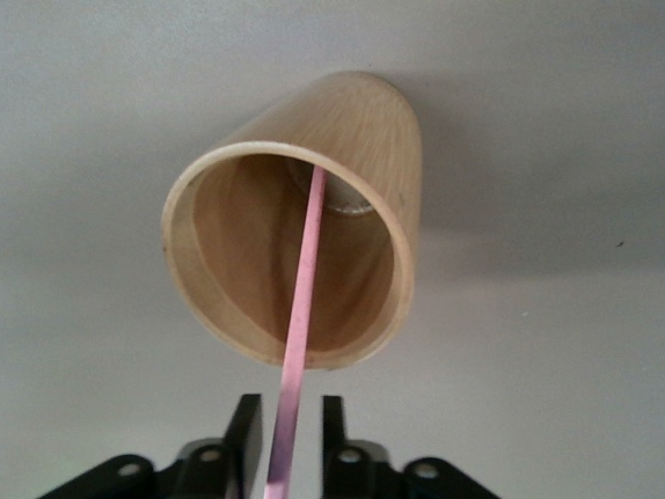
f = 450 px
For this image, determine the depth of the stick located at <300, 338>. Give it in millimeters. No need to be exact. 155 mm.
Depth check: is the spot at pixel <236, 346> in front of the spot at pixel <392, 442> from the camera's point of view? Reply YES or NO. YES.
